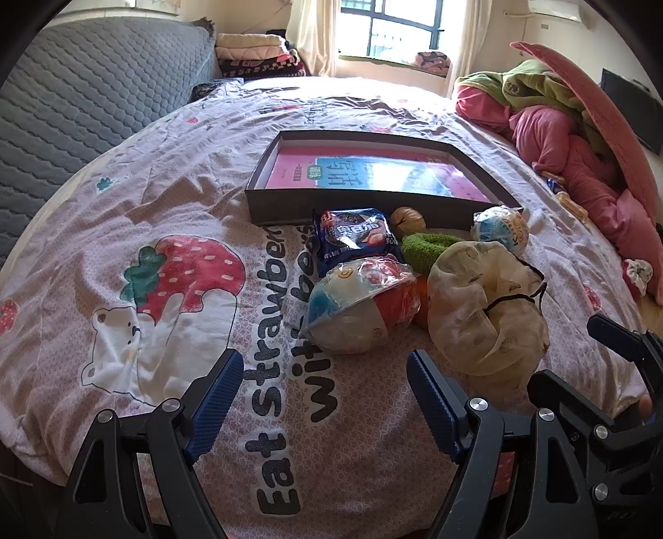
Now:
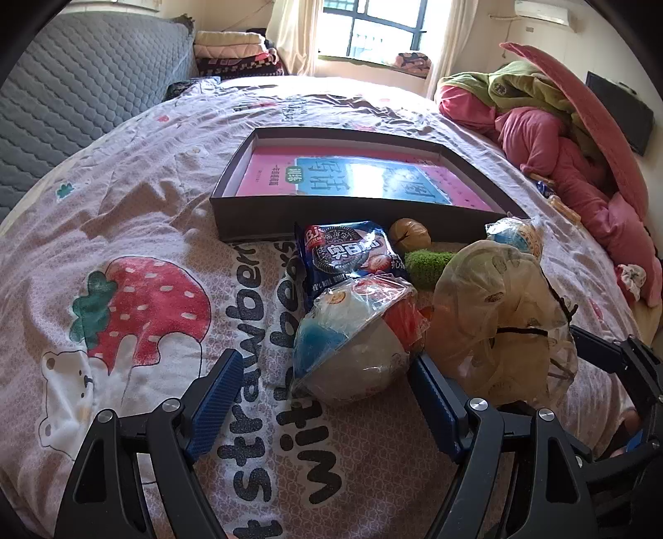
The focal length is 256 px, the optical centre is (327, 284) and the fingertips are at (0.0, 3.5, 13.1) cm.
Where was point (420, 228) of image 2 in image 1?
[416, 215]
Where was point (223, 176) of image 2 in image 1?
[253, 173]
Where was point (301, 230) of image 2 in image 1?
[317, 215]
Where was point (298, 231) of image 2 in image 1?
[315, 216]
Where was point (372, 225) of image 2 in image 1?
[375, 212]
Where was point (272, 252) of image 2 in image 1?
[295, 233]
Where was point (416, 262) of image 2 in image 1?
[408, 248]
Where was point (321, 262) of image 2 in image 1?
[331, 237]
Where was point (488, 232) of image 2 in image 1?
[475, 219]
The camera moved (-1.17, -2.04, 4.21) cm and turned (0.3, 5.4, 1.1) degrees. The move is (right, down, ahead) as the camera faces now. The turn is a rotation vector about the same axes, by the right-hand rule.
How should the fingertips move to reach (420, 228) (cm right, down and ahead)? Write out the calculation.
Same point in image 1: (416, 215)
Lens distortion: small
With the camera's turn undone = (416, 215) rotated by (-0.3, -5.4, -1.1) degrees = (388, 217)
Shift in x = 388 - 420 = -32 px
Pixels from centre = 388 - 327 = 61 px
Depth = (focal length * move right - pixels from centre * move ahead) / shift = (256 * (-1.17) - 61 * 4.21) / (-32) = (-299.52 - 256.81) / (-32) = -556.33 / (-32) = 17.4 cm
Right of the camera ≈ 6.8 cm
Down from the camera ≈ -4.0 cm
Offset = (right, down, depth) - fingertips = (6.8, -4.0, 17.4) - (0.0, 3.5, 13.1) = (6.8, -7.5, 4.3) cm
Is that point where the fingertips would close? no
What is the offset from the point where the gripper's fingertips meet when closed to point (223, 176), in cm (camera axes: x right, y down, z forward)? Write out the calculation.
Same point in image 1: (253, 173)
Lens distortion: too large to triangulate
Estimated depth ≈ 19.2 cm
Right of the camera ≈ -8.9 cm
Down from the camera ≈ -9.3 cm
Offset = (right, down, depth) - fingertips = (-8.9, -9.3, 19.2) - (0.0, 3.5, 13.1) = (-8.9, -12.8, 6.1) cm
Is that point where the fingertips would close? no
